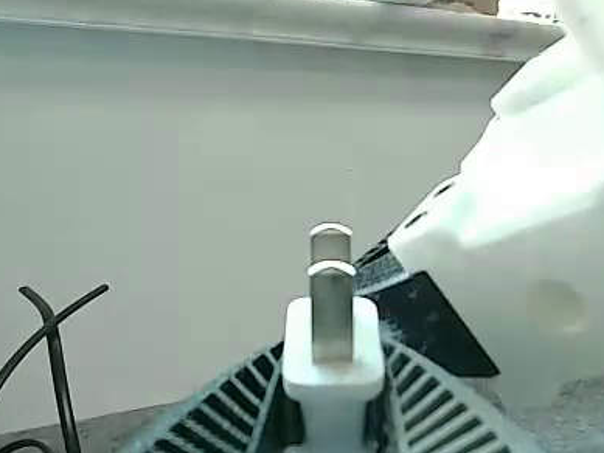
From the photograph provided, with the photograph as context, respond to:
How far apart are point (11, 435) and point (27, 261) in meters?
0.106

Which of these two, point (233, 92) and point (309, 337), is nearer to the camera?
point (309, 337)

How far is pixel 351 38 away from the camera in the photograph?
0.436 metres

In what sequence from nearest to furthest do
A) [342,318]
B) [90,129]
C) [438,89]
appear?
[342,318], [90,129], [438,89]

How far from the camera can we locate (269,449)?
0.108 metres

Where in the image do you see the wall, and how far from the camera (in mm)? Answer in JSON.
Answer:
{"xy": [135, 165], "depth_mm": 424}

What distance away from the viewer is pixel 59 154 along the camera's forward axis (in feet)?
1.334

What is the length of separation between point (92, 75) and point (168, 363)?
18.4cm

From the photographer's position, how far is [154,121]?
0.423 m

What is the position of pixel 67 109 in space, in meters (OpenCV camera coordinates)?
(-0.130, -0.065, 0.403)

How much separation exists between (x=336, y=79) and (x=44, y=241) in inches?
8.07

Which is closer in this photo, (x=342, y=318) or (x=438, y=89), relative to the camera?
(x=342, y=318)

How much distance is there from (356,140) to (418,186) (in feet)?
0.207

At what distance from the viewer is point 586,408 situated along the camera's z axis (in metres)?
0.471

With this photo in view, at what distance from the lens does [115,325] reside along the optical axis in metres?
0.439

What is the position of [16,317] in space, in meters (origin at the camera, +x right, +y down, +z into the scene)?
(-0.163, 0.052, 0.416)

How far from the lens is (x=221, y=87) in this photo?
0.434m

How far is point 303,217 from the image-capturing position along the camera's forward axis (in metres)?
0.475
